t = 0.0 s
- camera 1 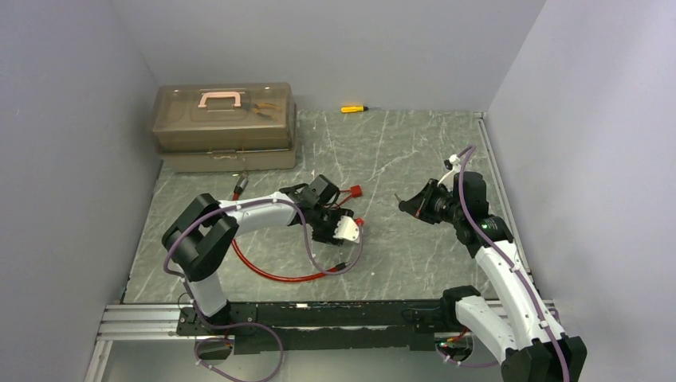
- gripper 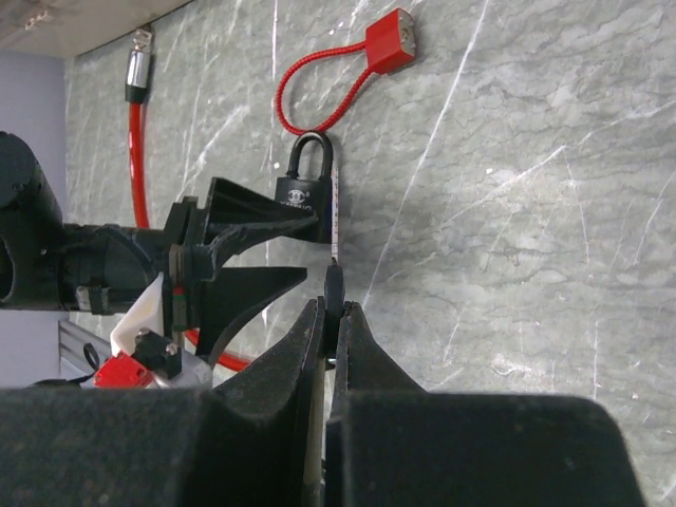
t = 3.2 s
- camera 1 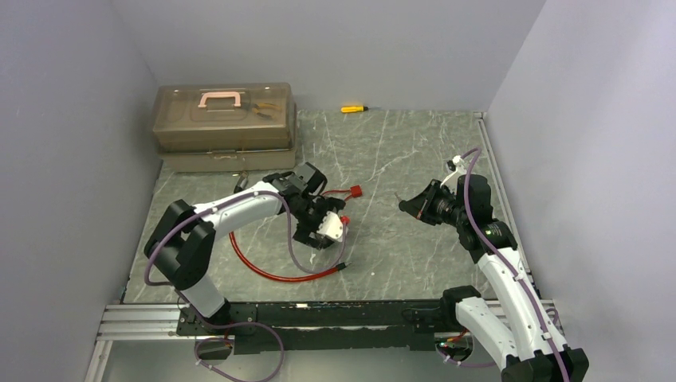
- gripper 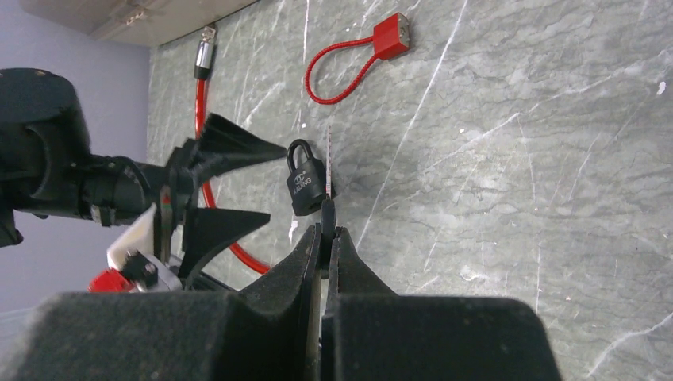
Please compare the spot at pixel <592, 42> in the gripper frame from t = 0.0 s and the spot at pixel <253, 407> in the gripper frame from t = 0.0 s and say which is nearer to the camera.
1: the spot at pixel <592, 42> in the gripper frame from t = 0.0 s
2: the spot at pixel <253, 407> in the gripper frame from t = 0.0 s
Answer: 2
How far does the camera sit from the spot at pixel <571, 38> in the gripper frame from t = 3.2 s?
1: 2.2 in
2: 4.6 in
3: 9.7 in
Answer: 3
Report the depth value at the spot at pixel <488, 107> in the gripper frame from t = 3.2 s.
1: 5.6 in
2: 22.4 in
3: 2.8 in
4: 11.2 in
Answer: 4
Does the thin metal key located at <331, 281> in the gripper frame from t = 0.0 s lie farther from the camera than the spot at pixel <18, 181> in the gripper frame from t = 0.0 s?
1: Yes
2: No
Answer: 2
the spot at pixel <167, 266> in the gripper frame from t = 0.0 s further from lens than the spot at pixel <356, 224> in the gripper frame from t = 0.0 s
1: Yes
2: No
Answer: 2
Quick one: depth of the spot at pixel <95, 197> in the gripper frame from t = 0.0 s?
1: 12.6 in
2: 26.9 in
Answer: 2
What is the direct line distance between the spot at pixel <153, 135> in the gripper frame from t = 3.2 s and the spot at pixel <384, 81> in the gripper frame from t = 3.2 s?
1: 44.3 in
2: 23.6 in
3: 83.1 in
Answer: 2
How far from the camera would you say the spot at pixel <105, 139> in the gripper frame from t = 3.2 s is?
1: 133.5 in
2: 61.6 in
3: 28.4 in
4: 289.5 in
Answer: 3
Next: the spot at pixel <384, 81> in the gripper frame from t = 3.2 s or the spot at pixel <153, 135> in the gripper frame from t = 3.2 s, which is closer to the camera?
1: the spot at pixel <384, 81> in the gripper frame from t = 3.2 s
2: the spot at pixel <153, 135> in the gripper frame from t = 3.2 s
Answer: 1
